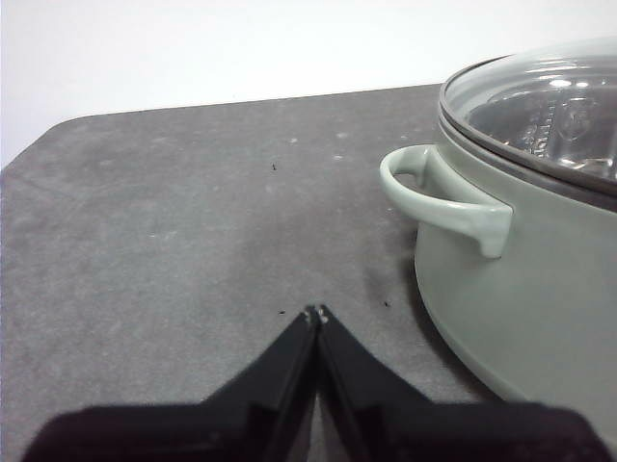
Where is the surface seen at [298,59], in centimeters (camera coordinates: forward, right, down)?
(74.5, -3.0, -29.4)

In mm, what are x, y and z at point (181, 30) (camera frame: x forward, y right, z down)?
(703, -214, -322)

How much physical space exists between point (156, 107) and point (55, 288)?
494 millimetres

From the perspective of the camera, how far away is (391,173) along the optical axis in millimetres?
212

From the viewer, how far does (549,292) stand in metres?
0.17

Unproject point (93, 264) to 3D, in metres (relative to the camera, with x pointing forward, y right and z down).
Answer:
(0.373, -0.188, 0.028)

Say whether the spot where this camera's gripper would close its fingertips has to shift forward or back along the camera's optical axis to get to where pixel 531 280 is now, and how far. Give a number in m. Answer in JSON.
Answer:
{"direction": "forward", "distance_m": 0.043}

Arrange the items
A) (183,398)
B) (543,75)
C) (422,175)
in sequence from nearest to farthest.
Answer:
(422,175) < (183,398) < (543,75)

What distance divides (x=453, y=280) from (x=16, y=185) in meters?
0.52

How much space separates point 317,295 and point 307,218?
0.360ft

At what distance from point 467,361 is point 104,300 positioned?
0.26 meters

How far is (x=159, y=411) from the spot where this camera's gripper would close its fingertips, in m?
0.08

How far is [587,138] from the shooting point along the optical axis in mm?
305

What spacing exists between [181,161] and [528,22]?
0.64 meters

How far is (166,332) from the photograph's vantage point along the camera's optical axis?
11.81 inches

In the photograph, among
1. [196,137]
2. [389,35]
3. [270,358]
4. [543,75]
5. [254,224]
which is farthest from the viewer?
[389,35]

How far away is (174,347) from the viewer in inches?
11.32

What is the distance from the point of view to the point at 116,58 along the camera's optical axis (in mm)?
713

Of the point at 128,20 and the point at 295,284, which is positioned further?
the point at 128,20

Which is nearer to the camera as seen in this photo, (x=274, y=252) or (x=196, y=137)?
(x=274, y=252)

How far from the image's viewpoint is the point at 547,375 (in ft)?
0.61

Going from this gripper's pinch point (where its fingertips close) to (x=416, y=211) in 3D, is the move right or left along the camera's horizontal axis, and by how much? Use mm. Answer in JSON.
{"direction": "right", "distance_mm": 43}

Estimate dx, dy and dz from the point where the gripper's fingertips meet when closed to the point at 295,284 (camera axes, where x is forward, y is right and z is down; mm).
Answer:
(202, -15, 14)

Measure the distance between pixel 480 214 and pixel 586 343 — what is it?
0.06 meters

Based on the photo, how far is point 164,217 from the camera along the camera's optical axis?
435mm

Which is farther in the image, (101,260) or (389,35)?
(389,35)

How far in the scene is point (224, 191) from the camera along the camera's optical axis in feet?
1.56
